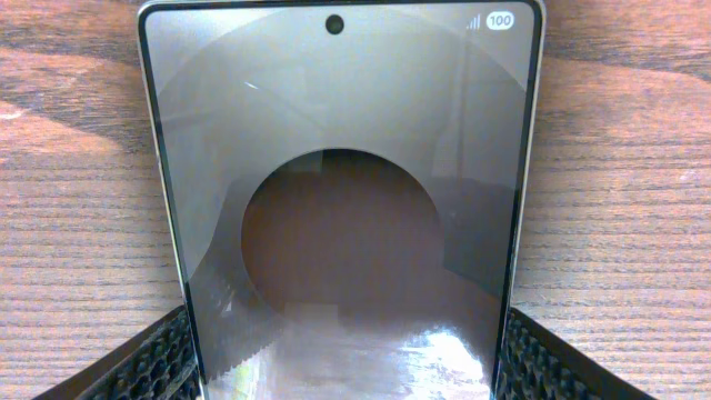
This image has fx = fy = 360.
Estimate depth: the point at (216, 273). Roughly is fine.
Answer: 3 inches
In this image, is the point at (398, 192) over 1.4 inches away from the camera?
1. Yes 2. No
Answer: 1. Yes
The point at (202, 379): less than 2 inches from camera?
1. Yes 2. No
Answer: 2. No
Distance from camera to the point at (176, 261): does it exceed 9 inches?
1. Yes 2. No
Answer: 2. No
